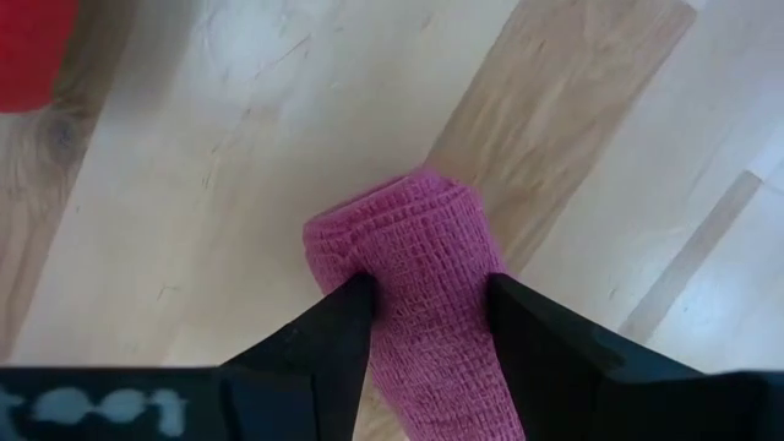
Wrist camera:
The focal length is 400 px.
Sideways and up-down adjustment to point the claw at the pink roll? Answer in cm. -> 0.7 left, 1.9 up
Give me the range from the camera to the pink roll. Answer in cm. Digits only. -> 10.0
